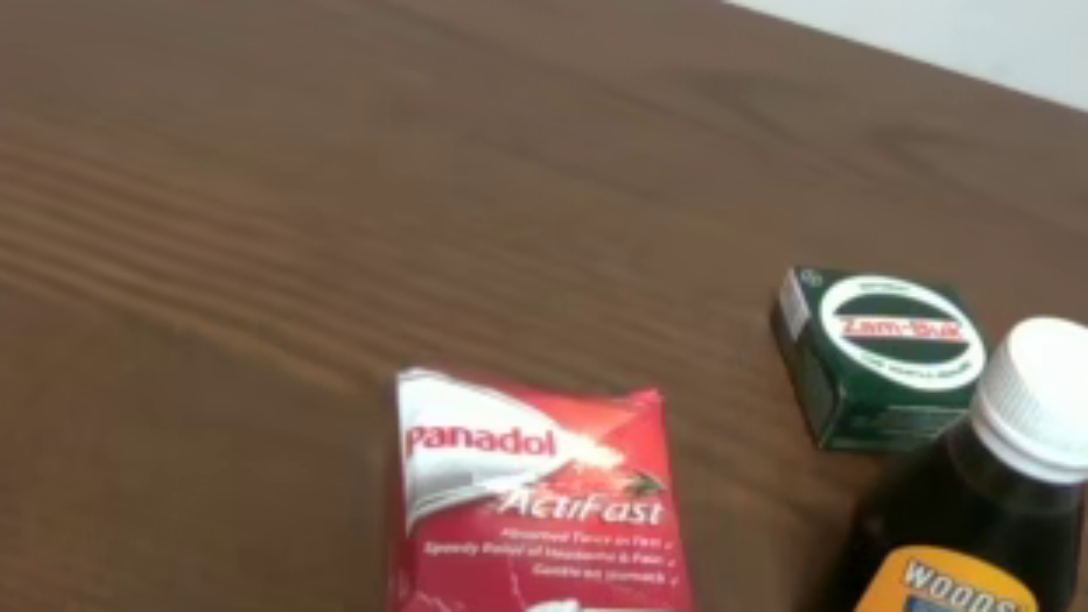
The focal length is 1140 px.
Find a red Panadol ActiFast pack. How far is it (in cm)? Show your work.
Position in the image: (533, 561)
Opposite edges: (392, 556), (685, 581)
Size in the image = sqrt((685 - 392)**2 + (581 - 556)**2) = 294 px
Actual size ~ 6.5 cm
Distance from the camera = focal length * actual size / size in the image = 1140 * 6.5 / 294 = 25.2 cm
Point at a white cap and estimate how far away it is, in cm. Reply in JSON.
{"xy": [1061, 396], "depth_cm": 22.3}
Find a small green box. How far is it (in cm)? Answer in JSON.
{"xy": [883, 347], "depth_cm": 35.9}
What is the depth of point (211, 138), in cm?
40.8
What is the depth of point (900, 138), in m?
0.541
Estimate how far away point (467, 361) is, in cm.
34.8
